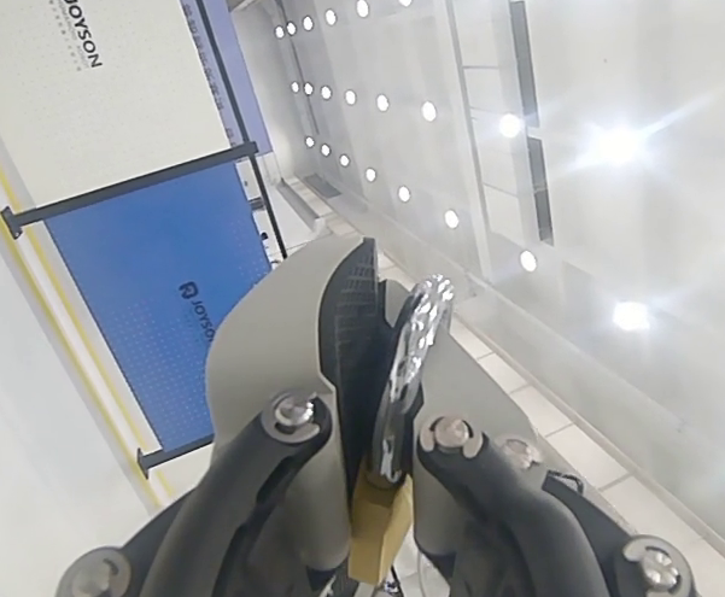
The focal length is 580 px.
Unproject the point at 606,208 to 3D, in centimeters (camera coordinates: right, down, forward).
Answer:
(273.5, -101.6, 629.4)

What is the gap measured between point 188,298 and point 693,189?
468.0 cm

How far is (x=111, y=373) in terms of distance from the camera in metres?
3.170

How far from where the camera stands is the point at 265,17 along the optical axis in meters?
9.649

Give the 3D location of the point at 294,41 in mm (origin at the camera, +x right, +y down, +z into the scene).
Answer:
(-1147, -4364, 9790)

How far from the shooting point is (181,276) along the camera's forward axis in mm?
3032

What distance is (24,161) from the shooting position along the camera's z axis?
2.659 m

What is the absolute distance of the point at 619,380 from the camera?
23.291 ft

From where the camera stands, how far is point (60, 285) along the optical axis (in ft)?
9.584

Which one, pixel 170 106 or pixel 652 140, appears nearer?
pixel 170 106

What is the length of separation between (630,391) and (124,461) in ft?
19.573

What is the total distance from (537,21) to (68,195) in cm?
544.2

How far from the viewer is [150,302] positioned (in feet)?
9.997

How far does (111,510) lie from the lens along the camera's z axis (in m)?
2.746

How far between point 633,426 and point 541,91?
4.319 metres

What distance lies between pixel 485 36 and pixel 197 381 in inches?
228.04

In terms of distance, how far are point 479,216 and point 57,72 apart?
6689 millimetres

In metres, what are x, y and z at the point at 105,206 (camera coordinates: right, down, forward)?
(-1.225, -0.438, 2.807)

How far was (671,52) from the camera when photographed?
16.090 feet
